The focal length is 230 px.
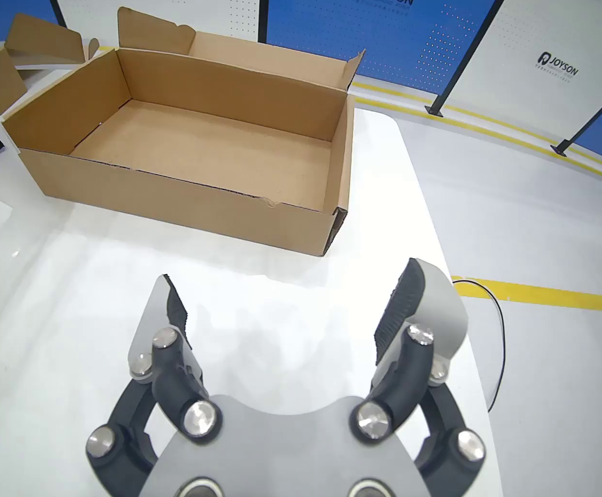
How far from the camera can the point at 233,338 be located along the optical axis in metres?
0.18

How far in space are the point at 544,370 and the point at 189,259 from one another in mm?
1279

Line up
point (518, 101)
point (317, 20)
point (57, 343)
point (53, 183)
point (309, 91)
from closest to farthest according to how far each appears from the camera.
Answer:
point (57, 343), point (53, 183), point (309, 91), point (317, 20), point (518, 101)

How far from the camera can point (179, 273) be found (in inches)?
7.94

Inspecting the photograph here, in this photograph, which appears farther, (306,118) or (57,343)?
(306,118)

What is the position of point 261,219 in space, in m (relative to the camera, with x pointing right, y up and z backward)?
(-0.035, 0.022, -0.202)

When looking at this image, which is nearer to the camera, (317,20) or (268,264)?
(268,264)

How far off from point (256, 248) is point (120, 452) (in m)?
0.18

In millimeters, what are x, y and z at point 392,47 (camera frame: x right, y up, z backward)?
(577, 1256, -1425)

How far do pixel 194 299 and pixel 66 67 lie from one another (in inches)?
20.72

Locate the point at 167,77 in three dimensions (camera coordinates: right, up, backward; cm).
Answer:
(-18.2, 23.0, -30.5)

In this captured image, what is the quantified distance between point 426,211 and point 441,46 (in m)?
1.77

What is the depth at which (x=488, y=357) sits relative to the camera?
828 mm

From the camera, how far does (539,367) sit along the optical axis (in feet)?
2.74

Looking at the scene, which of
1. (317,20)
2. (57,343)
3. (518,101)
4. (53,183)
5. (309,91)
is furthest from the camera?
(518,101)

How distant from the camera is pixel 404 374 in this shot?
0.07 metres

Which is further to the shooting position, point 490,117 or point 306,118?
point 490,117

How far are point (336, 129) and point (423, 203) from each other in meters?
0.15

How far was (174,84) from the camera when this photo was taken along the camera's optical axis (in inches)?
12.26

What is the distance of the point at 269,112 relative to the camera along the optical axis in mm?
324

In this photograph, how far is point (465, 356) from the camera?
0.656 feet

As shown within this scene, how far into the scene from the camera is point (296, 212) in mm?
189

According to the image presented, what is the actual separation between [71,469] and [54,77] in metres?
0.55
